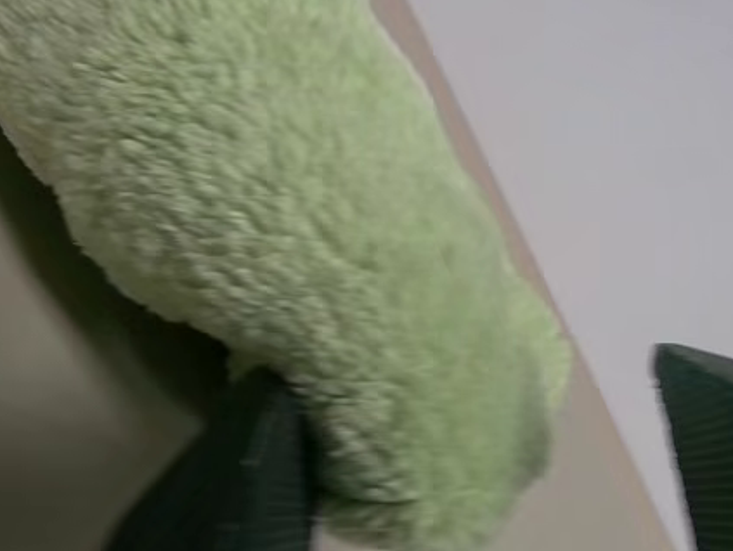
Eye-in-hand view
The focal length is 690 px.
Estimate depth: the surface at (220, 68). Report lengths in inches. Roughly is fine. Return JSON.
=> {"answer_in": 4}
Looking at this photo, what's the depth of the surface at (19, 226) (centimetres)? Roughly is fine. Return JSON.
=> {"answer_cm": 10}
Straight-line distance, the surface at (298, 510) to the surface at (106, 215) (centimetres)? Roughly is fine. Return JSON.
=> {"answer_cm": 5}
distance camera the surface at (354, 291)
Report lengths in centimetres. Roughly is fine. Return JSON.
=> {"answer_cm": 8}
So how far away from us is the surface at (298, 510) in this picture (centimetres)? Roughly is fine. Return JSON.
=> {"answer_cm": 8}
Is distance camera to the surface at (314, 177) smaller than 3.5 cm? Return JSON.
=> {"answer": false}
